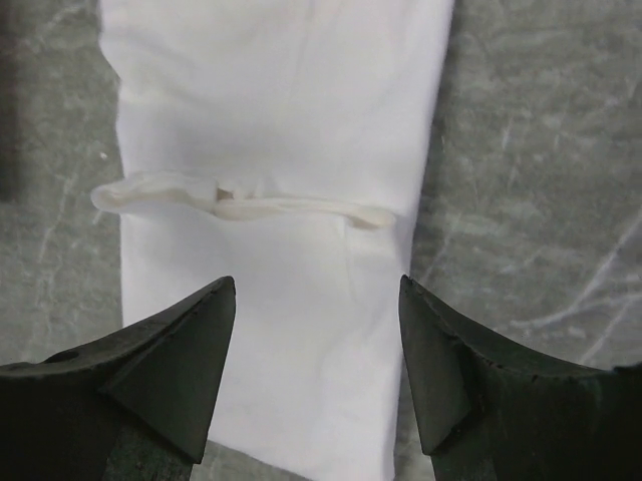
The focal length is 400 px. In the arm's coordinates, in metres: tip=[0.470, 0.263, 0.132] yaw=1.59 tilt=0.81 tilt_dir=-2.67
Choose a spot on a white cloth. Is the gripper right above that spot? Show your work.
White cloth: pixel (275, 117)
Going straight down, the gripper lands at: (391, 243)
Gap right in the image ≈ -0.084 m
Gap up in the image ≈ 0.080 m
Image right, in the arm's axes = (cos(yaw), sin(yaw)) = (cos(1.59), sin(1.59)) = (-0.019, 1.000)
Image up, in the arm's axes = (-sin(yaw), cos(yaw)) = (-1.000, -0.019)
Move = gap right × image right + gap up × image up = -0.084 × (-0.019, 1.000) + 0.080 × (-1.000, -0.019) = (-0.078, -0.086) m
New position = tip + move = (0.470, 0.263) + (-0.078, -0.086) = (0.392, 0.177) m
Distance to move = √((-0.078)² + (-0.086)²) = 0.116 m
Lined up (within 0.02 m)? 0.116 ≥ 0.02, so no
